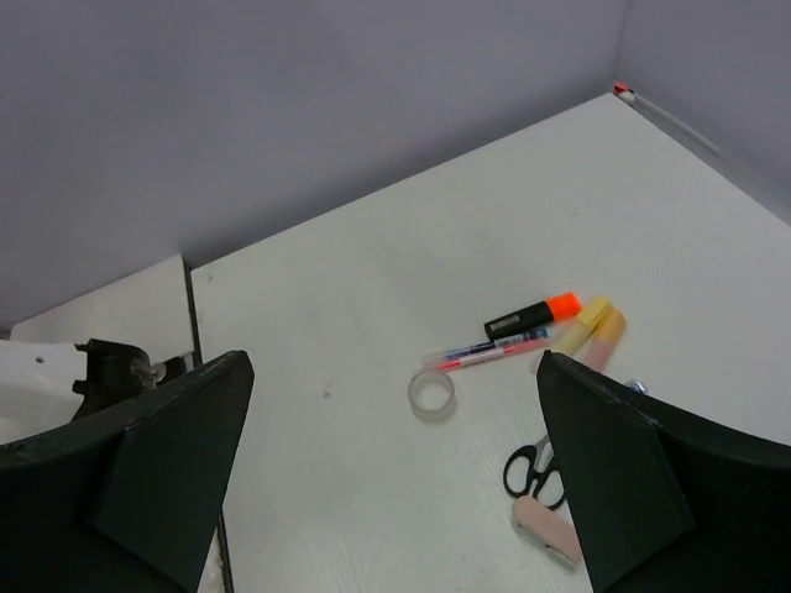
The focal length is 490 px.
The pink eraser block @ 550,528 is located 32.5 centimetres from the end effector's fingertips.
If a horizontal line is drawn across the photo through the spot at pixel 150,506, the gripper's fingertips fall above it.
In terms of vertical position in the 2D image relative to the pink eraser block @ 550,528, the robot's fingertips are further up.
